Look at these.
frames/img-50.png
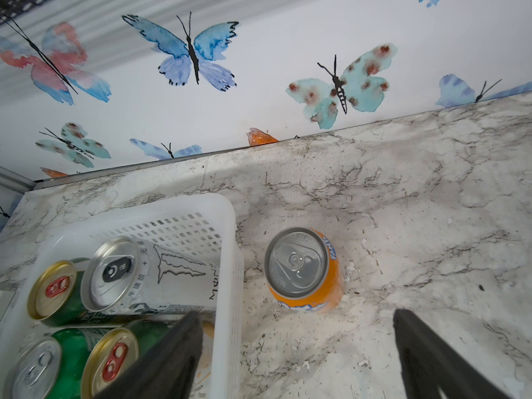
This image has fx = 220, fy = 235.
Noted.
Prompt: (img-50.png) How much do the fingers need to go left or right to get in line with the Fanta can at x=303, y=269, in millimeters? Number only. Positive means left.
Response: -8

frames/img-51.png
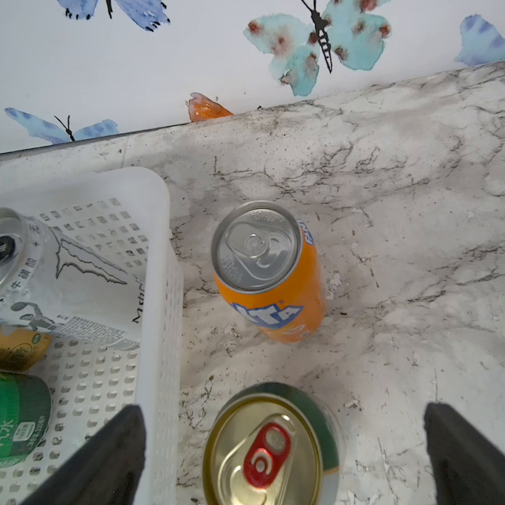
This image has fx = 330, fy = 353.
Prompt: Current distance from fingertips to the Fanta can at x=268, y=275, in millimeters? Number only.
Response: 88

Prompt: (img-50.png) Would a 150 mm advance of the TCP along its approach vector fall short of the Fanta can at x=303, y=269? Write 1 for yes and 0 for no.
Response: 0

